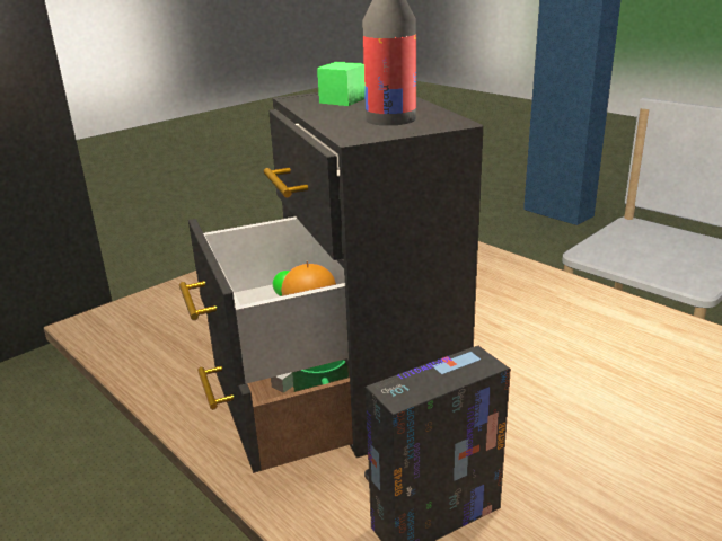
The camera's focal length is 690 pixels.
camera-to-box at (x=437, y=445) distance: 78 centimeters
closest to lens, pixel (x=450, y=221) or pixel (x=388, y=452): pixel (x=388, y=452)
closer one (the cube at (x=341, y=83), pixel (x=34, y=69)): the cube at (x=341, y=83)
distance from camera to pixel (x=445, y=461): 80 centimeters
pixel (x=317, y=370)/pixel (x=102, y=343) closer to camera: pixel (x=317, y=370)
depth to pixel (x=404, y=154): 82 centimeters
direct distance pixel (x=388, y=452)–pixel (x=102, y=343): 74 centimeters
